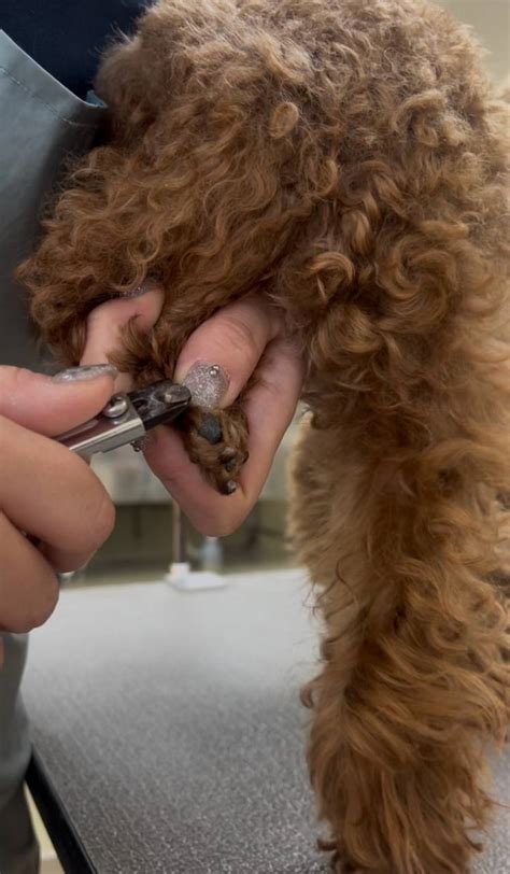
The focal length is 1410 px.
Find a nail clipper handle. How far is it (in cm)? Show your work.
Location: (107, 428)
Edge pixels: (68, 448), (137, 413)
Apparent size = sqrt((137 - 68)^2 + (448 - 413)^2) = 77 px
Physical size: about 3.2 cm
Depth = focal length * physical size / apparent size = 1410 * 3.2 / 77 = 58.6 cm
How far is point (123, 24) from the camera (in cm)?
73.5
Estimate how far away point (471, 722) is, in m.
0.671
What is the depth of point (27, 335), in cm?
71.7
